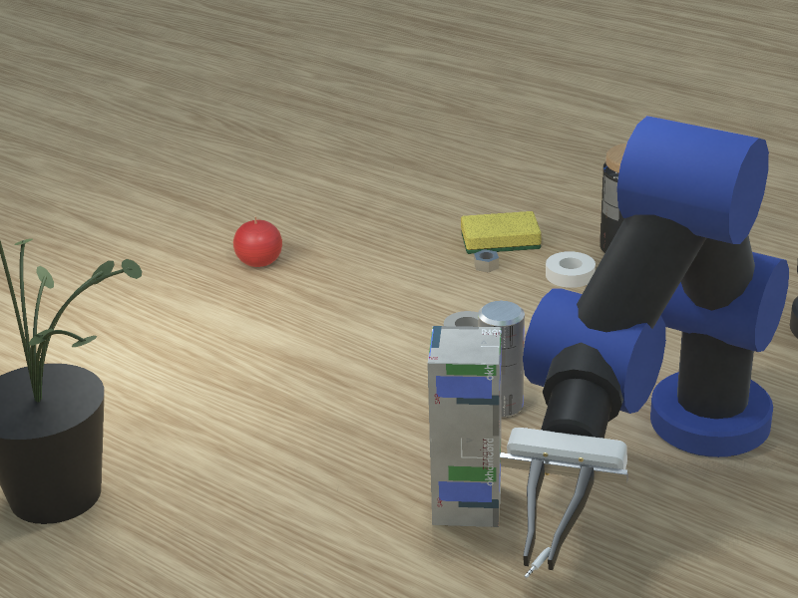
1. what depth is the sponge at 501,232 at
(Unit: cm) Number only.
199
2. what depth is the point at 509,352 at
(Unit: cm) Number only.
160
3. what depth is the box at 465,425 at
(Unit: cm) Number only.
142
